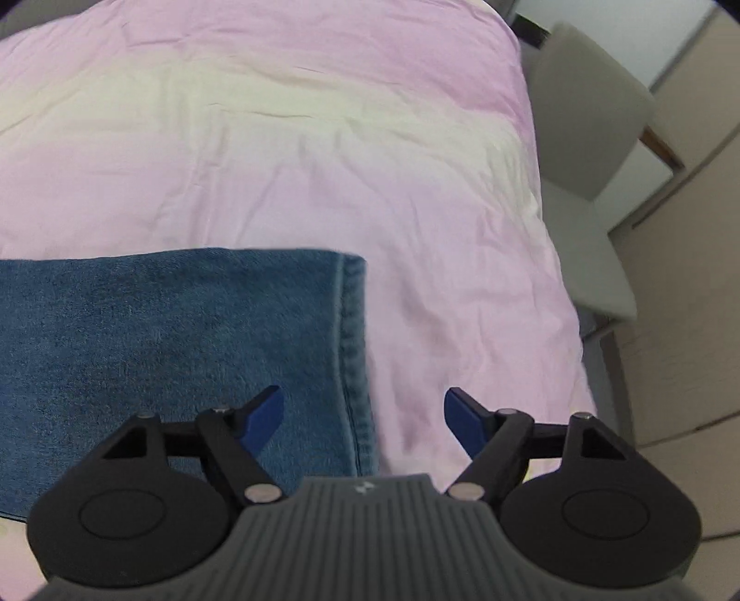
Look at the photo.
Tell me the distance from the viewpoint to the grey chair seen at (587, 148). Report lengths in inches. About 27.2 in.
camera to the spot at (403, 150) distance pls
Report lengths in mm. About 348 mm.
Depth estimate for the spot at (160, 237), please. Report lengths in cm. About 24.1 cm.
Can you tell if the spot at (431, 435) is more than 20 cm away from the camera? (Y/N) Y.
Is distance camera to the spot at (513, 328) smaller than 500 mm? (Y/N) Y.
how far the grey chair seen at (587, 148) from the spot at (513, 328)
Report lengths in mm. About 749 mm.
